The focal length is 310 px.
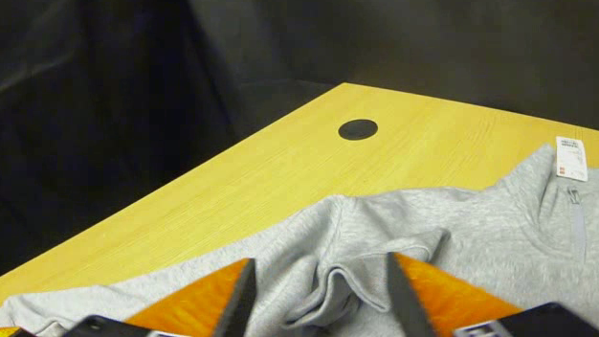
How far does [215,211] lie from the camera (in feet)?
1.106

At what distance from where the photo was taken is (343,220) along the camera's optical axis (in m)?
0.245

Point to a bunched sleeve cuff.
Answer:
[327, 295]

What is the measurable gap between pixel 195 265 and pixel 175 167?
30.38 inches

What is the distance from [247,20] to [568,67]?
0.644m

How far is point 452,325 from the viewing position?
3.09 inches

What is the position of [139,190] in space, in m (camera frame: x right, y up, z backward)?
(-0.508, -0.097, -0.889)

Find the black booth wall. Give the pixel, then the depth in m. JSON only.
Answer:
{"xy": [88, 11], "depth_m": 0.573}

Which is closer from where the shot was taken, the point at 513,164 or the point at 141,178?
the point at 513,164

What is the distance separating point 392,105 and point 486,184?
0.753ft

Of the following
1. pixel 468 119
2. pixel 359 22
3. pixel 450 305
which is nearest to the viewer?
pixel 450 305

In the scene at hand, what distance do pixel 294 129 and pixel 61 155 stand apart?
694 millimetres

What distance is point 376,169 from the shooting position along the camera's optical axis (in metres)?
0.341

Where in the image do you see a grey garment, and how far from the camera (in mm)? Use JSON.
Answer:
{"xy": [471, 251], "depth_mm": 205}

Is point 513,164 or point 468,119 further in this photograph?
point 468,119

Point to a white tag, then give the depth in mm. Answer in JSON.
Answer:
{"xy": [569, 157], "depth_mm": 243}

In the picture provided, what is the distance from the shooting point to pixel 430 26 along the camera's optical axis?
0.389 metres

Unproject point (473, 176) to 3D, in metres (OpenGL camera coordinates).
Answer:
(0.181, -0.015, -0.288)

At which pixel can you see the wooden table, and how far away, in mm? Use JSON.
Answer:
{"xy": [278, 174], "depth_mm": 374}

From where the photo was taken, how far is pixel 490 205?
0.746ft

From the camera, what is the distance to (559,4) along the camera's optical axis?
8.94 inches

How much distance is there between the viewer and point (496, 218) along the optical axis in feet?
0.707
